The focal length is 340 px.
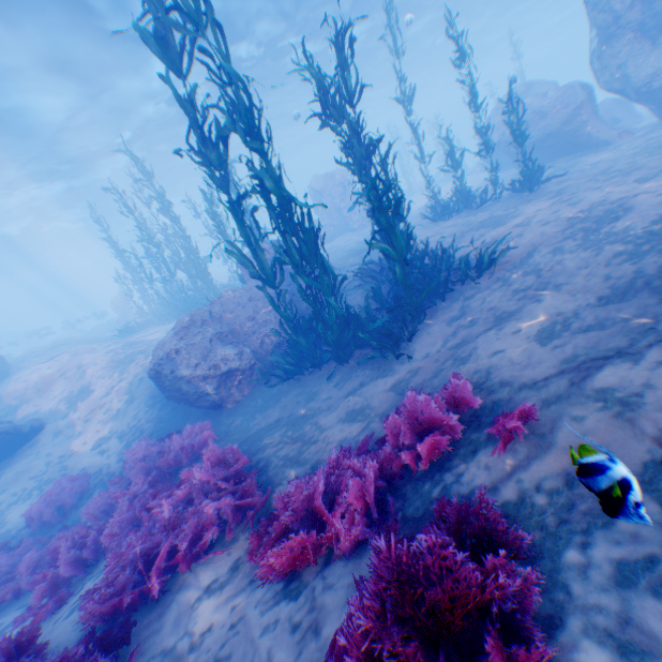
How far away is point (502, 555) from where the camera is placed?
5.75ft

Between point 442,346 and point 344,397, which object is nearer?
point 442,346

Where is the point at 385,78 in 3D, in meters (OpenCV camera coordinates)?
(6.06, -28.25, 38.78)

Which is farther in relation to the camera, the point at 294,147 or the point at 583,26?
the point at 583,26

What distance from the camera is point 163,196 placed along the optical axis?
54.5 feet

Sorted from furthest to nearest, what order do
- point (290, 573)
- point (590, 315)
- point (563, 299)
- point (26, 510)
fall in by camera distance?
point (26, 510), point (563, 299), point (590, 315), point (290, 573)

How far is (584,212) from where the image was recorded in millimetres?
6865

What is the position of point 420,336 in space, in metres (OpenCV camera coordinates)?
(1.69, 0.12, 6.48)

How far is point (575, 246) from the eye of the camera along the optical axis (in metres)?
5.85

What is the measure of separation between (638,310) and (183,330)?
965cm

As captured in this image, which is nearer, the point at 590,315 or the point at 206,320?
the point at 590,315

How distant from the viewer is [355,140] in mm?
7663

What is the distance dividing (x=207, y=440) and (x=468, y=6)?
40122 mm

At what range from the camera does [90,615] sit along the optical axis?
3.68 m

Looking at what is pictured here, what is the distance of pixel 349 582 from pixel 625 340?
3.47 metres

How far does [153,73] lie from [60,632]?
2526 cm

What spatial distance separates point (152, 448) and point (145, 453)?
0.62 feet

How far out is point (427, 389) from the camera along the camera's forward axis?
16.1 feet

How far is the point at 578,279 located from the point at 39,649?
8044 mm

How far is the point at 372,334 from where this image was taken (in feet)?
23.9

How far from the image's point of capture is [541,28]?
46.3m

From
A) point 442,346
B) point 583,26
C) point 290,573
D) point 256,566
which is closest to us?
point 290,573

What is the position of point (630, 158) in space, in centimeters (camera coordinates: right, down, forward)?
(818, -472, 938)
